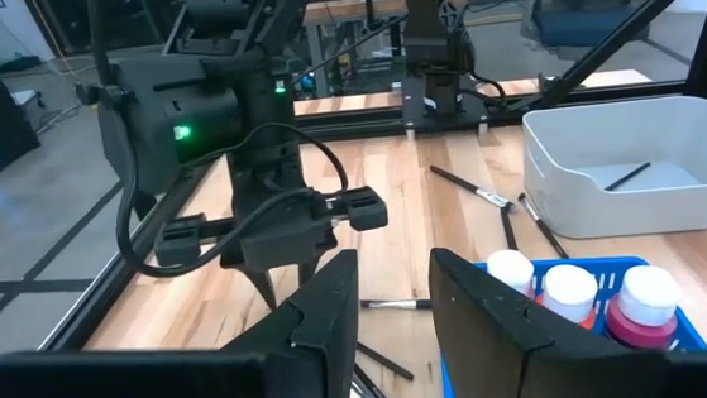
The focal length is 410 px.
Find the depth of pixel (28, 335). Report lengths in cm. 155.5 cm.
In this picture, how far from the camera is pixel (388, 143) in cm? 61.7 cm.
please estimate depth for pixel (641, 215)
Report lengths in cm. 37.3 cm.
Find the depth of pixel (684, 48). Report lengths in cm. 295.4 cm.
